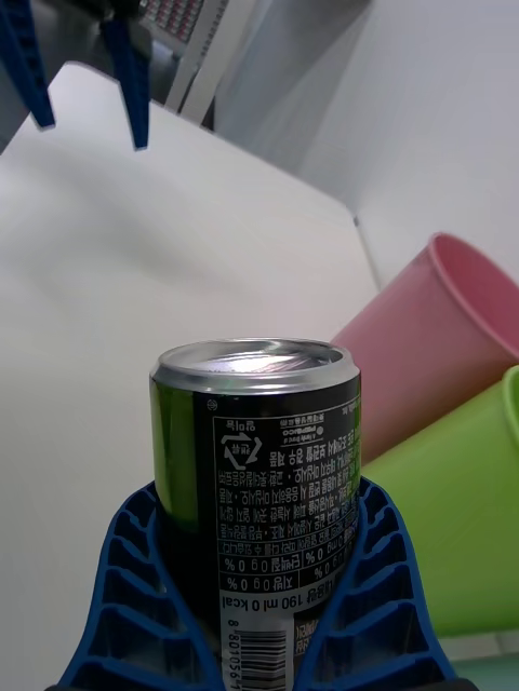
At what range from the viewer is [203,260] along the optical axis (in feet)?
1.82

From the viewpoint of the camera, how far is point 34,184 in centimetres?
47.6

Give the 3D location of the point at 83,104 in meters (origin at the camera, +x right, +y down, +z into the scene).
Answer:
(-0.254, -0.364, 0.624)

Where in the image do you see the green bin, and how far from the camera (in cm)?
(476, 518), 26.5 cm

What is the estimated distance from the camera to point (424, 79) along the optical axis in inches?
32.66

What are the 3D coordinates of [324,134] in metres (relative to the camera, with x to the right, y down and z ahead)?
(0.191, -0.586, 1.153)

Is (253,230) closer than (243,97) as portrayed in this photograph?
Yes

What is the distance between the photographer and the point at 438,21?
83.9 centimetres

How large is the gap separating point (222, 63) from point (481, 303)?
49.20 inches

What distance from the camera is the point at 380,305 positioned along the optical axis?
410 millimetres

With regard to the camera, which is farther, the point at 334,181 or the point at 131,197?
the point at 334,181

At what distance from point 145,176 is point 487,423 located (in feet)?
1.75

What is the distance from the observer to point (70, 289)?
41.9 cm

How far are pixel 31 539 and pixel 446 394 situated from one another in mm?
340

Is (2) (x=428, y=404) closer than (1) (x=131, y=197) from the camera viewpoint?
Yes

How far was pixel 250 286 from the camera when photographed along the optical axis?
0.58m

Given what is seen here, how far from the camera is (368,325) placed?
41.5 cm

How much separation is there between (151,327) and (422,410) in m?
0.28

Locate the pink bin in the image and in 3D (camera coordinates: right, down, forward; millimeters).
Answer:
(433,325), at (148, -19, 352)
